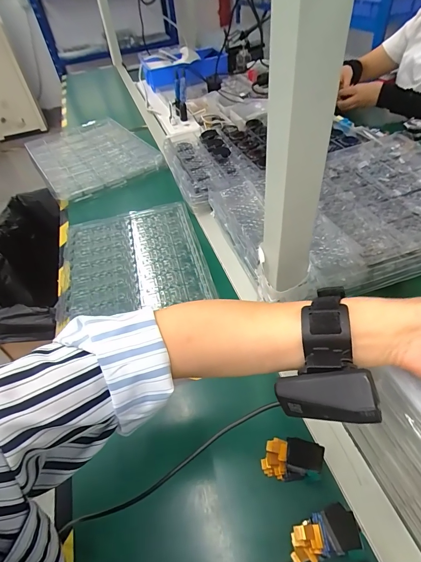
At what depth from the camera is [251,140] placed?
78.3 cm

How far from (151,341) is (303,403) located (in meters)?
0.127

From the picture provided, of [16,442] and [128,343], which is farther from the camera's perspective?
[128,343]

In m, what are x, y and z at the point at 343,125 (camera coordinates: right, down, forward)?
(0.359, -0.420, 0.849)

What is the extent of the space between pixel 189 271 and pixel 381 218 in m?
0.338

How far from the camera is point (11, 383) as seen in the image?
21.3 centimetres

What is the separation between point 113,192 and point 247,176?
1.199 ft

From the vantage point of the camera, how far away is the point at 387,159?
65.8 cm

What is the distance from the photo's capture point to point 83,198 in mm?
795

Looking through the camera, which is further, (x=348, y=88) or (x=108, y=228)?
(x=348, y=88)

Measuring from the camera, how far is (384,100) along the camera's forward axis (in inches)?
36.91

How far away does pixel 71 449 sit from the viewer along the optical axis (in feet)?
0.911

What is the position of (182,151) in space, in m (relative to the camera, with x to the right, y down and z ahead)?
(-0.073, -0.340, 0.825)

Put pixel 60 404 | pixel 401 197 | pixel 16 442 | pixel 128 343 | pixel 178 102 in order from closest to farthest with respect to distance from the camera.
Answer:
pixel 16 442
pixel 60 404
pixel 128 343
pixel 401 197
pixel 178 102

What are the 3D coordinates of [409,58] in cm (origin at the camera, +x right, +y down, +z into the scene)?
(68.3, -76.0, 107.7)

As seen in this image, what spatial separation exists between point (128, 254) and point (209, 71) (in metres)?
1.062

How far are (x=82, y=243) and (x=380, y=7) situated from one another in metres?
1.912

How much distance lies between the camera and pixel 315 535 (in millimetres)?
285

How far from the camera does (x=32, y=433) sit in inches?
8.10

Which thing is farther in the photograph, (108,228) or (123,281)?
(108,228)

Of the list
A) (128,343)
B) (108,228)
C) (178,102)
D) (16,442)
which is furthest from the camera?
(178,102)

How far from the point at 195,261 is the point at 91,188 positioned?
1.298ft

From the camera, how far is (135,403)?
25.6cm
